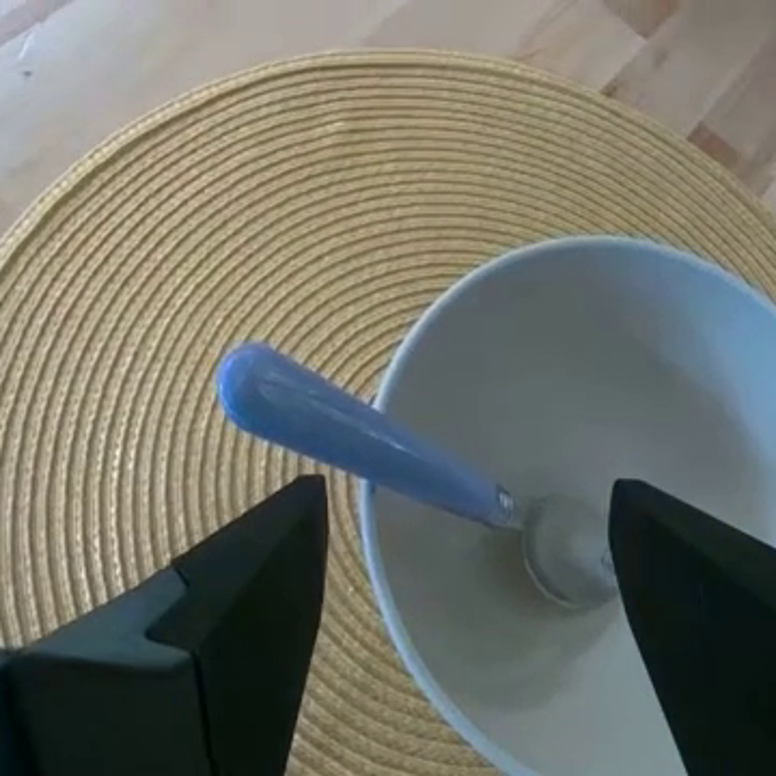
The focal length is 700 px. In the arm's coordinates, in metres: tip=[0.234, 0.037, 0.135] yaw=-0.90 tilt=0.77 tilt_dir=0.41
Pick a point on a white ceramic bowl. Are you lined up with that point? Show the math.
White ceramic bowl: at (738, 354)
Spot straight below the gripper: (387, 581)
Offset right in the picture ≈ 0.126 m
Offset up in the picture ≈ 0.082 m
Picture right, in the arm's axes = (cos(yaw), sin(yaw)) = (cos(-0.90), sin(-0.90)) = (0.622, -0.783)
Picture up, in the arm's axes = (-sin(yaw), cos(yaw)) = (0.783, 0.622)
Move = offset right × picture right + offset up × picture up = 0.126 × (0.622, -0.783) + 0.082 × (0.783, 0.622) = (0.143, -0.048) m
Goal = tip + move = (0.234, 0.037) + (0.143, -0.048) = (0.377, -0.011) m
Distance to move = √(0.143² + (-0.048)²) = 0.151 m
Lined up (within 0.02 m)? 0.151 ≥ 0.02, so no
